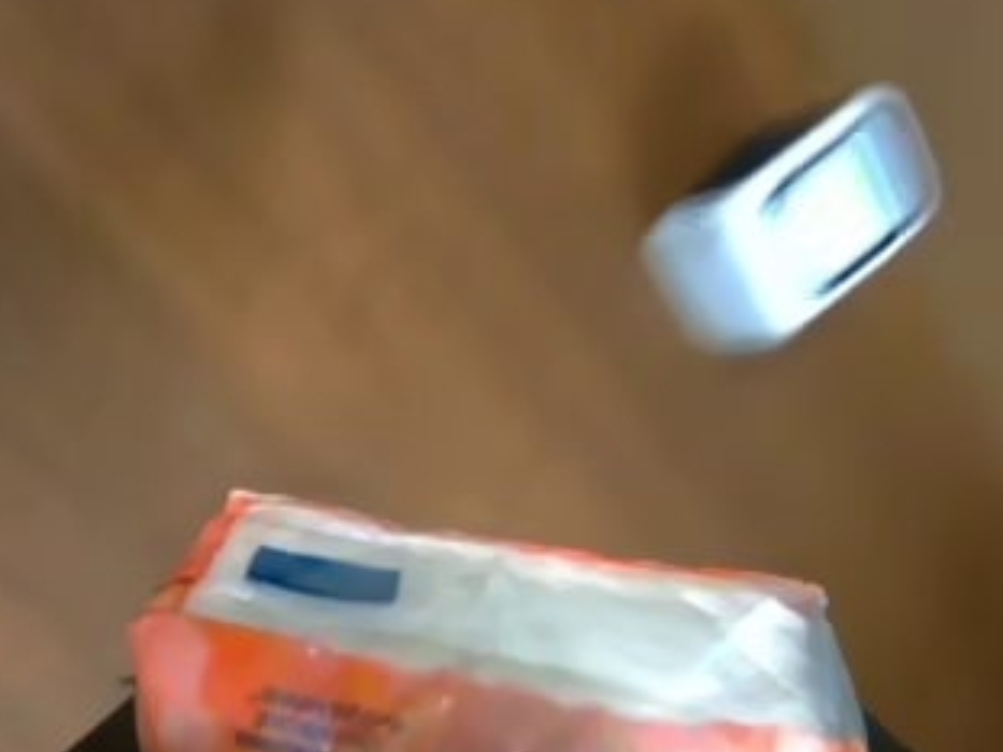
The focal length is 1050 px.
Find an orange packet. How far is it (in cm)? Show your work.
Location: (495, 743)
Edge pixels: (137, 711), (859, 711)
Size in the image = 859 - 137 = 722 px
Real size ≈ 4.7 cm
Distance = focal length · real size / size in the image = 1050 · 4.7 / 722 = 6.8 cm
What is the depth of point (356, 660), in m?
0.067
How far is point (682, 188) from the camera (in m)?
0.590
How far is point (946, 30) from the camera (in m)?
0.565
